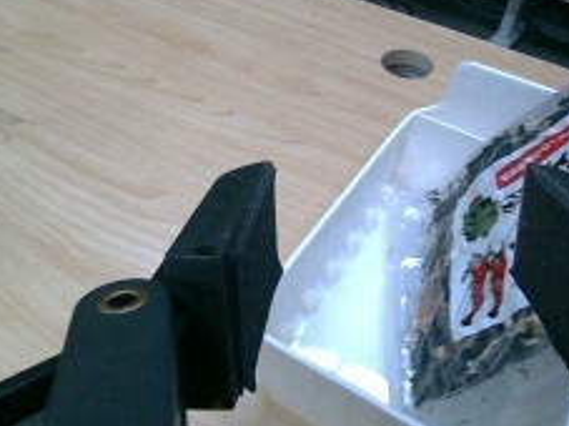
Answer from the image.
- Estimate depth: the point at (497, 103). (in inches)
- 13.4 in
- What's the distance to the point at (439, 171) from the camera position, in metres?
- 0.359 m
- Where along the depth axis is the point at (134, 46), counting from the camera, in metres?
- 0.508 m
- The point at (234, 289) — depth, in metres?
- 0.076 m
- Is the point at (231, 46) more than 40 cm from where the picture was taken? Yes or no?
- Yes
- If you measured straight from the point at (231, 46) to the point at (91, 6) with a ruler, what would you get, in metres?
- 0.157 m
